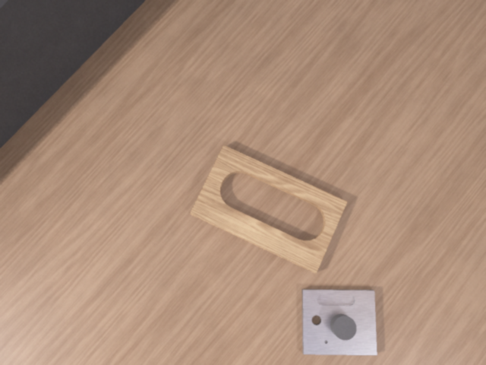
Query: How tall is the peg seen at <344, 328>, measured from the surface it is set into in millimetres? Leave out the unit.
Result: 20
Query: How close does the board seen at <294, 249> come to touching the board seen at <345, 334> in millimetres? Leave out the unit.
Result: 21
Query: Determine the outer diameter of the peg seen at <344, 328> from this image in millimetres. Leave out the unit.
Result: 30
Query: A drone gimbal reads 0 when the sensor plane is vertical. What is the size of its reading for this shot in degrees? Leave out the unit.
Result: 81
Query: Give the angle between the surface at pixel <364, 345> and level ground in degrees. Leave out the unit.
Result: 0
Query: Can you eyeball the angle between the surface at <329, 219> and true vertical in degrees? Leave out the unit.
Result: 90
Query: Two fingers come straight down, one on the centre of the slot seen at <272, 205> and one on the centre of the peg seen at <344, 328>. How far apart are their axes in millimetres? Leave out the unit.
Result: 181
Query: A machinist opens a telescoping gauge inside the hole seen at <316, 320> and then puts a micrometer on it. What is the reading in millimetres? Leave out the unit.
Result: 13
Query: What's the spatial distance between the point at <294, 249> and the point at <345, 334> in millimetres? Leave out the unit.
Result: 123
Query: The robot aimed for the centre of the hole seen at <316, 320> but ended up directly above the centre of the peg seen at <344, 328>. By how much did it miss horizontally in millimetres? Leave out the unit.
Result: 33
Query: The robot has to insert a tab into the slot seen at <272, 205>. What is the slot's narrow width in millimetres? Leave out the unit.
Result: 53
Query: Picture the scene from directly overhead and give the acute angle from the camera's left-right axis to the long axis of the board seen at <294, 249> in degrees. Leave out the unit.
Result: 25
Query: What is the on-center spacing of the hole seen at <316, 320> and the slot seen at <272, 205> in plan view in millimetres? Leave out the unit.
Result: 162
